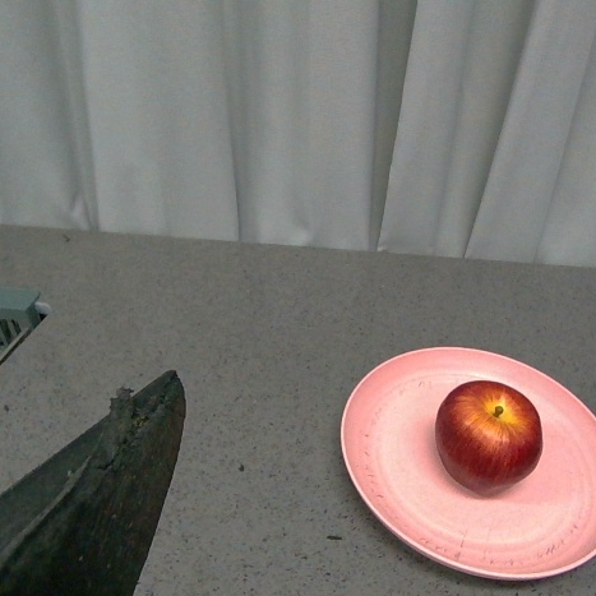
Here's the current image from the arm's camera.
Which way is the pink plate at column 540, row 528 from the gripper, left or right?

right

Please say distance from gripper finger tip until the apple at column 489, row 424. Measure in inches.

11.6 inches

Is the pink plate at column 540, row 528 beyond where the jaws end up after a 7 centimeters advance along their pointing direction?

yes

